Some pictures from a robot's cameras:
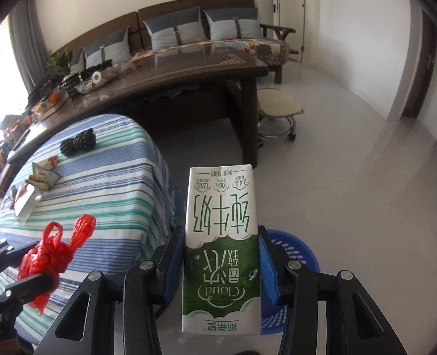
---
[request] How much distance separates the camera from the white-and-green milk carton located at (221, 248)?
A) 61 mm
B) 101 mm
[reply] B
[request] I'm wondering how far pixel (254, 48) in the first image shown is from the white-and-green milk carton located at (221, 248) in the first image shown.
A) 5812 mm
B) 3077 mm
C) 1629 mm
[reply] C
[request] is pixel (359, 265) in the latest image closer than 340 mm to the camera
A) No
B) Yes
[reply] A
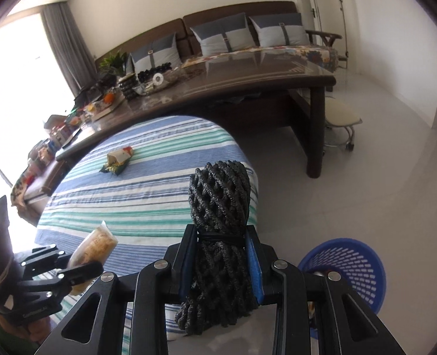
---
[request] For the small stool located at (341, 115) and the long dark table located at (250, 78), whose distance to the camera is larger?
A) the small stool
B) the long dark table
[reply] A
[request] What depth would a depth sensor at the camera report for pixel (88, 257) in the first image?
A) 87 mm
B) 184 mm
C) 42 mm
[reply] B
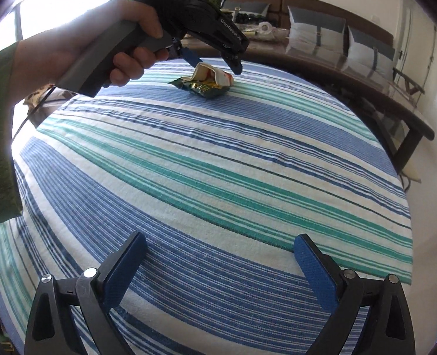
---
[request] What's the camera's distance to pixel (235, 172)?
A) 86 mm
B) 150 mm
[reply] B
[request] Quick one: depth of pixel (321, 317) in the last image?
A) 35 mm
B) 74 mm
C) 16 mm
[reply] B
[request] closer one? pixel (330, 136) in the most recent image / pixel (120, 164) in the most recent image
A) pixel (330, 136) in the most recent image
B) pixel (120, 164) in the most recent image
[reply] B
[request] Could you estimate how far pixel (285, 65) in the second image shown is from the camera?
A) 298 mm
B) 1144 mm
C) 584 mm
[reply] C
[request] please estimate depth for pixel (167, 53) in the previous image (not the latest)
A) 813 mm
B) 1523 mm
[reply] B
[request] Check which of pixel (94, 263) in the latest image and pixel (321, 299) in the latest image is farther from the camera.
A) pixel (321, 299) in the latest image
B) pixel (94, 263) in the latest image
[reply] B
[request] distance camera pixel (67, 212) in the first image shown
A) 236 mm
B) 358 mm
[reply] A
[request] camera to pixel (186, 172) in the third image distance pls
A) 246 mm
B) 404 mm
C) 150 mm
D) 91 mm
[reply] C
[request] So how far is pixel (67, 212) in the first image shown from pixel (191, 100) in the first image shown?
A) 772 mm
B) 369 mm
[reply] A
